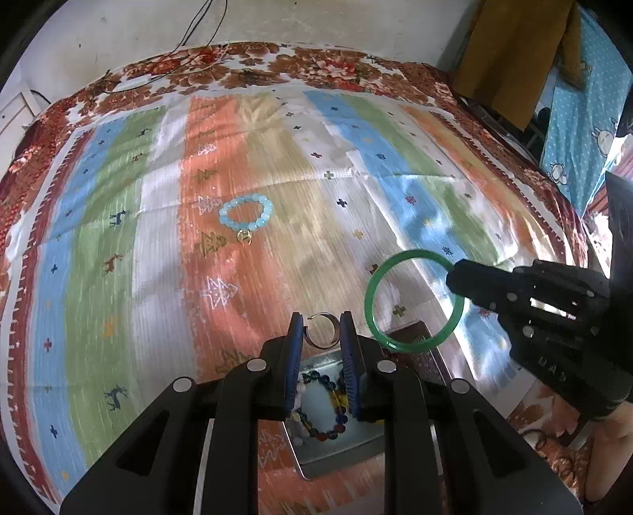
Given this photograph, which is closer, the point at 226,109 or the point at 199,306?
the point at 199,306

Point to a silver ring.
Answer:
[322,334]

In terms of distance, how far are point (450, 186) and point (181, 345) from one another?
1.855ft

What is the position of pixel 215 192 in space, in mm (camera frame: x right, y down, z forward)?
(-153, -100, 320)

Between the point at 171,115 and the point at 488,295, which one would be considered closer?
the point at 488,295

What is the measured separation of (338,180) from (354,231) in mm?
102

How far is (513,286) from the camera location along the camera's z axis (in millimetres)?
112

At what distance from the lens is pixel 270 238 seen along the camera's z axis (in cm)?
29.8

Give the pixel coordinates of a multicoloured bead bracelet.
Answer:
[322, 416]

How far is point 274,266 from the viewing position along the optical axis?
0.913 ft

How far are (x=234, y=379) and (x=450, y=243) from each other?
1.293ft

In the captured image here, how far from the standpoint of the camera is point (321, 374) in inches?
8.75

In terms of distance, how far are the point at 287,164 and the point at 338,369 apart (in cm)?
31.5

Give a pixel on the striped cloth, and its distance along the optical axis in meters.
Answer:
(277,178), 0.353 meters

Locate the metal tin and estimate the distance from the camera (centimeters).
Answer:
(336, 451), 17.8 centimeters

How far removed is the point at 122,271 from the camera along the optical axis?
22.5 centimetres

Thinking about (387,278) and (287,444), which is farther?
(387,278)

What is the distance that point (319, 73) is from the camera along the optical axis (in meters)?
0.67

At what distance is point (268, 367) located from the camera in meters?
0.07

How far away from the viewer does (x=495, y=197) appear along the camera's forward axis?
0.51 meters

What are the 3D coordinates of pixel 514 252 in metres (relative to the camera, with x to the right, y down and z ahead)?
(0.422, -0.019, 0.405)
